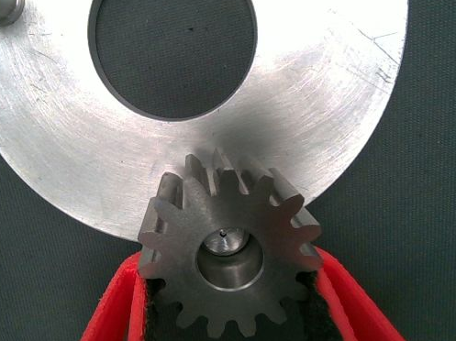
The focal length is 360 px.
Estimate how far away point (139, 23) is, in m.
0.110
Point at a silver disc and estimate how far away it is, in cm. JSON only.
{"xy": [305, 110], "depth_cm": 10.9}
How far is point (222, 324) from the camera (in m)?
0.082
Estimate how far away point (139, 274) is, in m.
0.079
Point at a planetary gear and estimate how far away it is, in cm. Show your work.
Location: (225, 240)
Edges: (144, 219), (302, 272)
Apparent size = √((302 − 144)² + (272 − 219)²) = 167 px
Real size ≈ 3.7 cm
Distance = focal length × real size ÷ apparent size = 360 × 3.7 ÷ 167 = 8.0 cm
